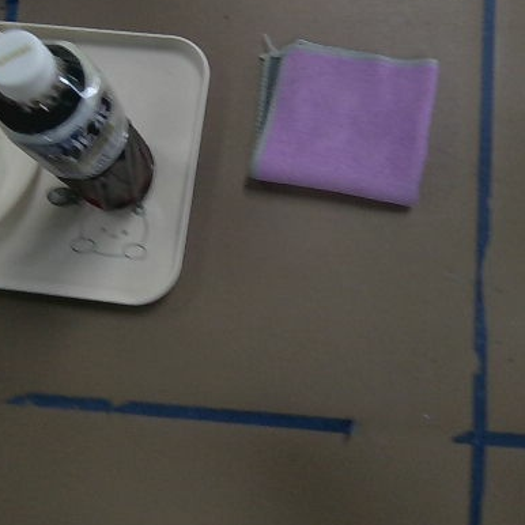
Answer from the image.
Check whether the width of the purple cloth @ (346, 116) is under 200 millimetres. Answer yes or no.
yes
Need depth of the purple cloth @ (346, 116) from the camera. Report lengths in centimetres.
48.9
